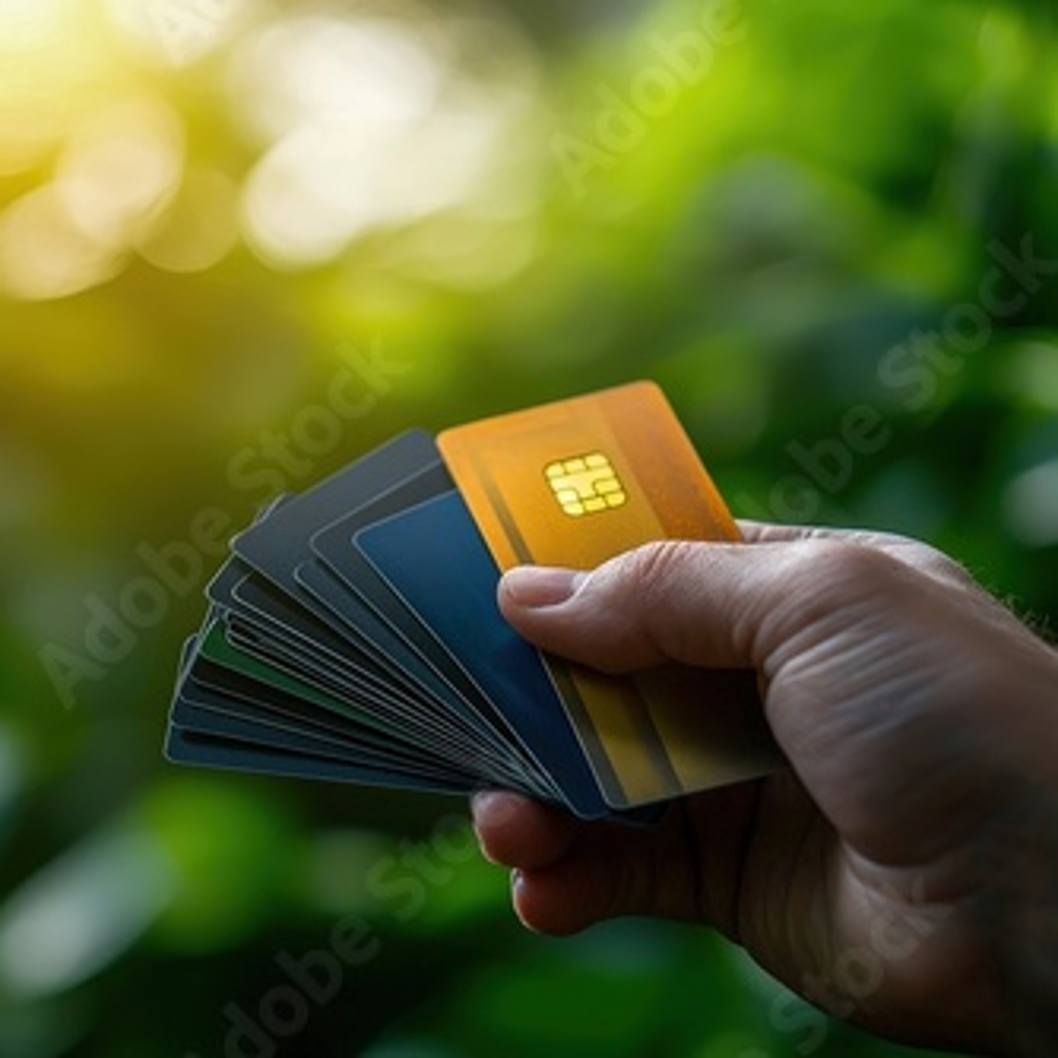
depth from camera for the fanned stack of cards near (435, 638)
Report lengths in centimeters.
61 centimeters
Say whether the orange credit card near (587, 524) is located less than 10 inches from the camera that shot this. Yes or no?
no
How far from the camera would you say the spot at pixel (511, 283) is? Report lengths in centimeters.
83 centimeters
